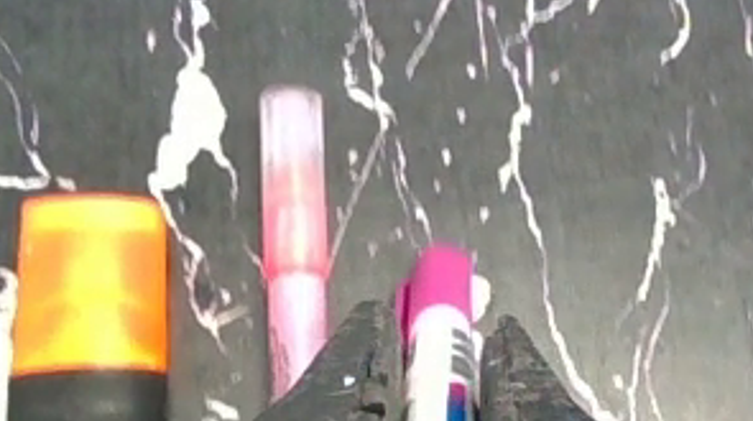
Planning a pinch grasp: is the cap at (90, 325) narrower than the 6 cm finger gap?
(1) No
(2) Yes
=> 2
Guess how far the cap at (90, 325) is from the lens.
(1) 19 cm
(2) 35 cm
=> 1
